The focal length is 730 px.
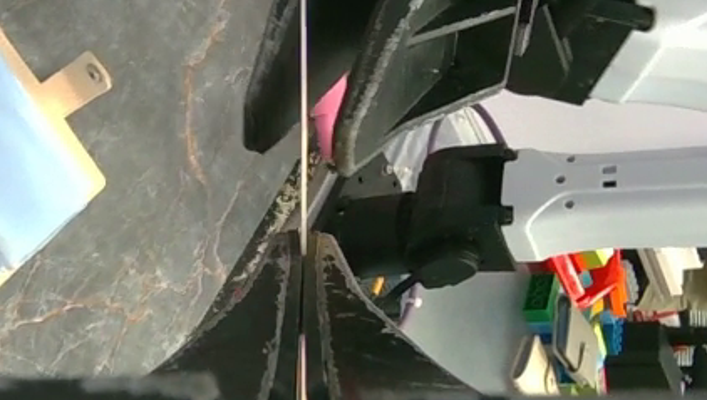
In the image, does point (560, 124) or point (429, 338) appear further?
point (560, 124)

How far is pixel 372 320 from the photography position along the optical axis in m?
0.099

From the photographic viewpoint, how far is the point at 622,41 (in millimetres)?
313

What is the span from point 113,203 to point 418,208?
211 millimetres

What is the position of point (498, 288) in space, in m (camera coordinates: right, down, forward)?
(0.161, 0.098, 0.830)

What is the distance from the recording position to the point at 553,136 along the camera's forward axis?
82.0 cm

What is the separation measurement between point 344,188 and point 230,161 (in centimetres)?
12.4

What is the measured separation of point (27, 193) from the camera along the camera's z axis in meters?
0.351

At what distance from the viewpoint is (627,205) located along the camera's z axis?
17.33 inches

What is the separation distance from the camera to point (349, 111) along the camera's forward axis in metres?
0.158

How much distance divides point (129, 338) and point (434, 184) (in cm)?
22.6

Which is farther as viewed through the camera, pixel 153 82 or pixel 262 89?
pixel 153 82

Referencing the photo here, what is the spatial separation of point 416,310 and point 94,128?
1.188ft

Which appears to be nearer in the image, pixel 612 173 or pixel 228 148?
pixel 612 173

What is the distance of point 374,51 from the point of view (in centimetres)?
16.0

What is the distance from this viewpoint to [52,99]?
372 mm

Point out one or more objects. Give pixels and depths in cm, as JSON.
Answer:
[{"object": "card", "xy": [302, 87], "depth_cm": 17.5}]

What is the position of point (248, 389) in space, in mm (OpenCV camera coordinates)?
(-11, 19, 74)
